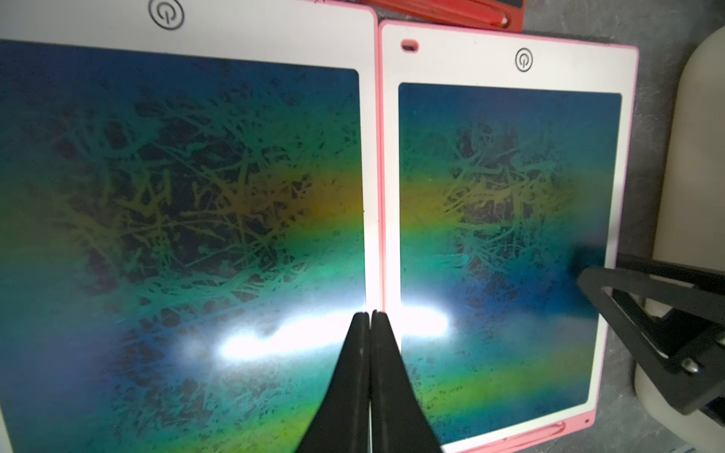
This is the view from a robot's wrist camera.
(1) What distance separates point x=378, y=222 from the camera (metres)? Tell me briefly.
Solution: Point x=378, y=222 has a depth from the camera of 0.145 metres.
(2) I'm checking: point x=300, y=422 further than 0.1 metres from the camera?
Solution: yes
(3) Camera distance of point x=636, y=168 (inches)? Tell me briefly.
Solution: The distance between the lens and point x=636, y=168 is 8.2 inches.
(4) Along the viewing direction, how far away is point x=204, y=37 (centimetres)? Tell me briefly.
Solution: In camera coordinates, point x=204, y=37 has a depth of 11.4 centimetres.
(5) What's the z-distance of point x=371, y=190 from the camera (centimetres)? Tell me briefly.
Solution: The estimated depth of point x=371, y=190 from the camera is 14.2 centimetres.
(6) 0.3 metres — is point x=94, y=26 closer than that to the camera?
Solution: yes
